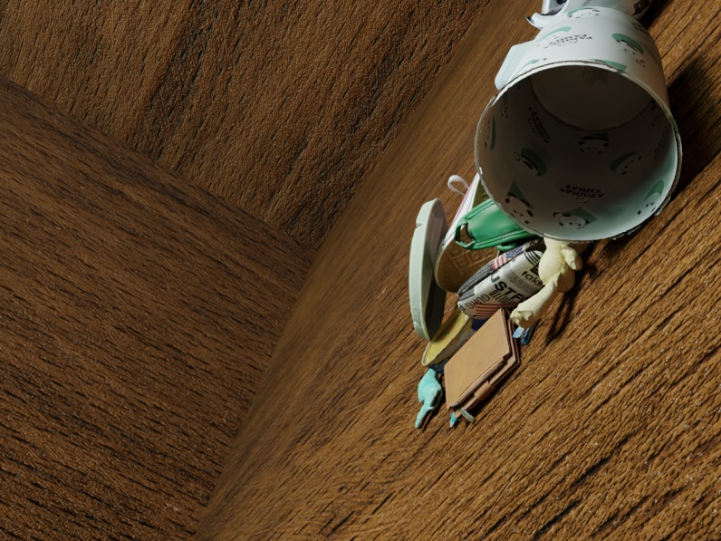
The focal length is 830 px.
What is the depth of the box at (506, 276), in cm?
114.5
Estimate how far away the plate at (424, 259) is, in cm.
133.4
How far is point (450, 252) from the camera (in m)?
1.231
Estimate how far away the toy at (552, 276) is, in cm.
103.8
